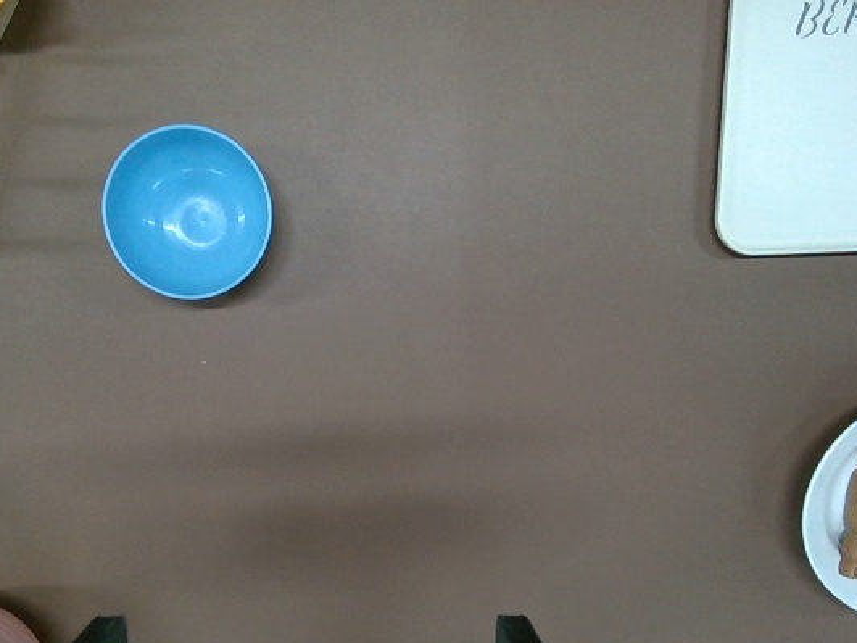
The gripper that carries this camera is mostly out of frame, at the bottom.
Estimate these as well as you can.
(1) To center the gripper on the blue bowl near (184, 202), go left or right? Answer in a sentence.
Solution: In this image, the blue bowl near (184, 202) sits on the gripper's left.
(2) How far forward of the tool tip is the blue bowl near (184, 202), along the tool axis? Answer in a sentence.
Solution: Only counting the approach direction, the blue bowl near (184, 202) is forward of the fingertip plane by 37.6 centimeters.
